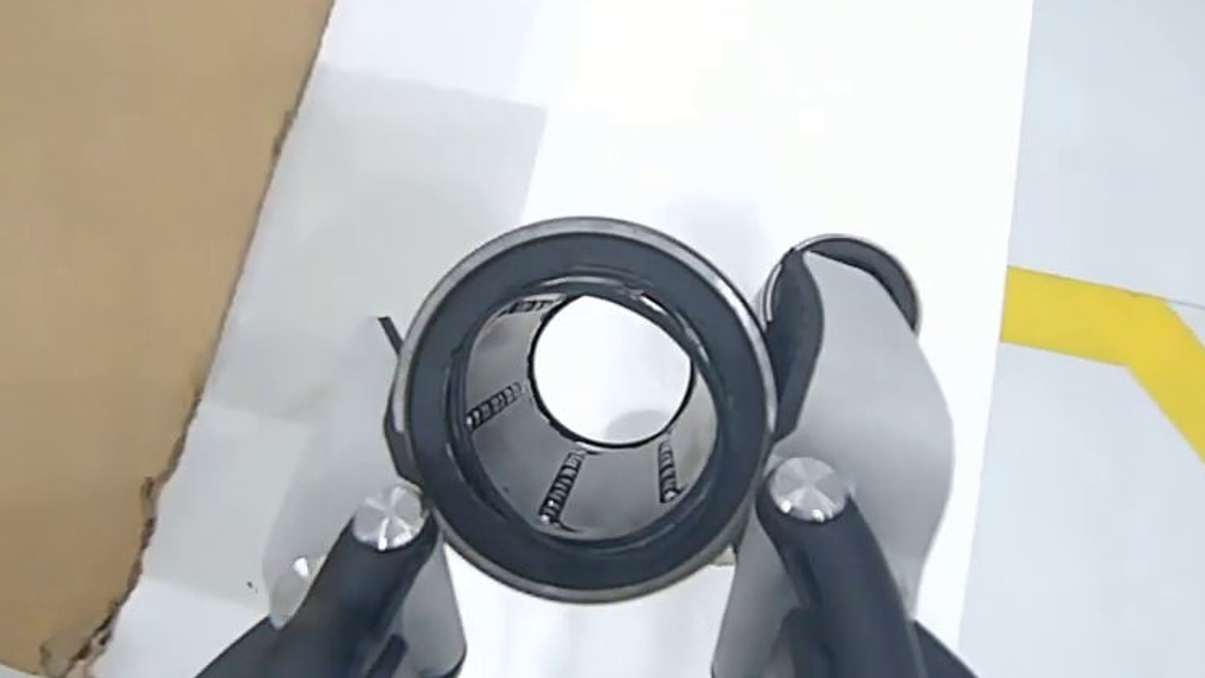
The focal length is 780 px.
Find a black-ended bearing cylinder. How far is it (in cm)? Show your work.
Pixel: (568, 516)
Opposite edges: (522, 589), (643, 226)
Span in pixels = sqrt((643 - 522)**2 + (589 - 226)**2) = 383 px
True span ~ 5.0 cm
Depth = focal length * true span / span in pixels = 780 * 5.0 / 383 = 10.2 cm
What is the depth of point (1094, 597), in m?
0.829
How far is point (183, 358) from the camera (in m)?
0.153
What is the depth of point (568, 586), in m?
0.099
